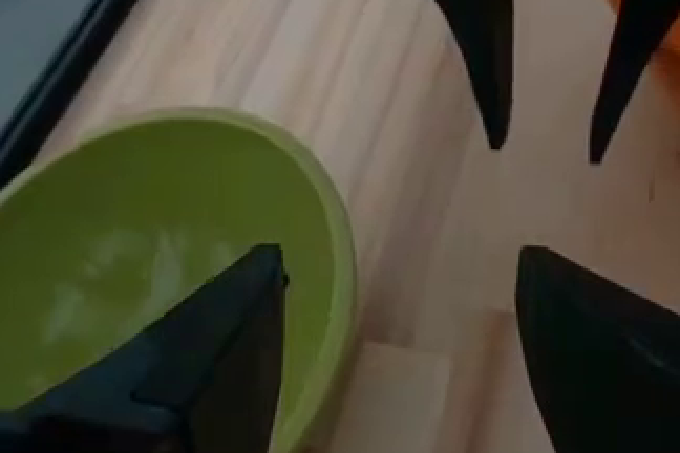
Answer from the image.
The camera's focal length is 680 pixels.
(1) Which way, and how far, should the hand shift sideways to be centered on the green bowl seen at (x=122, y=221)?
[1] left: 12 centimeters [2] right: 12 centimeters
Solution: [1] left: 12 centimeters
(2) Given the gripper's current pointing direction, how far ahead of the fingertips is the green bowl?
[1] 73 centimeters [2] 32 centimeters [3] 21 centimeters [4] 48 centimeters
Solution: [3] 21 centimeters
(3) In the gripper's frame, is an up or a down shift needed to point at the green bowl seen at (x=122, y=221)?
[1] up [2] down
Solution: [2] down
